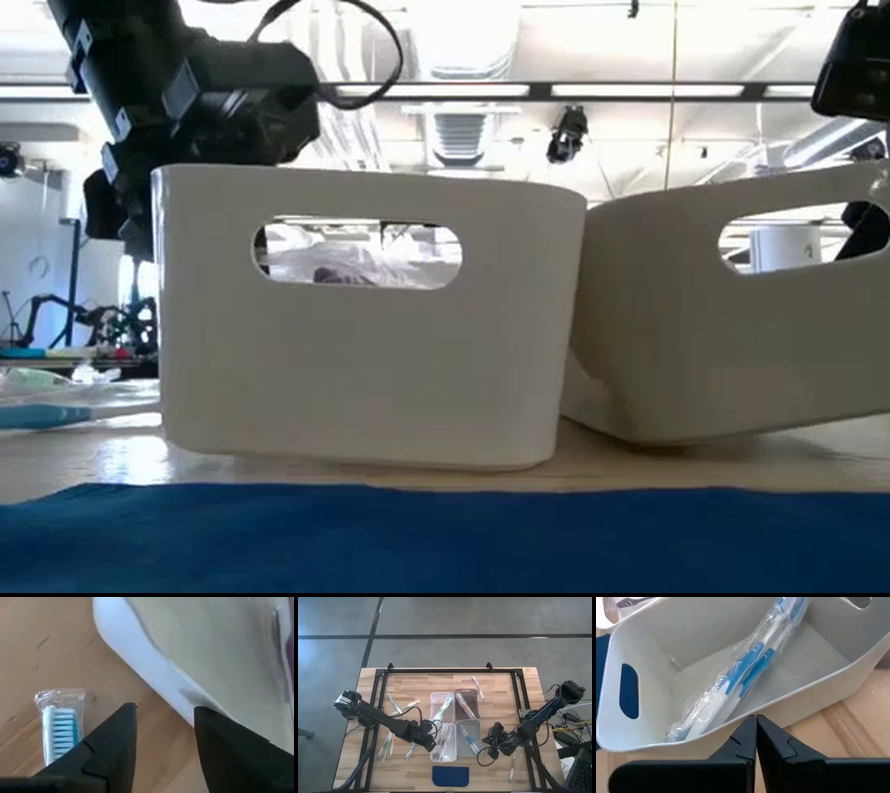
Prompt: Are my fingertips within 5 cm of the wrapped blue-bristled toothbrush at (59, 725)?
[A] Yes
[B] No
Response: [B] No

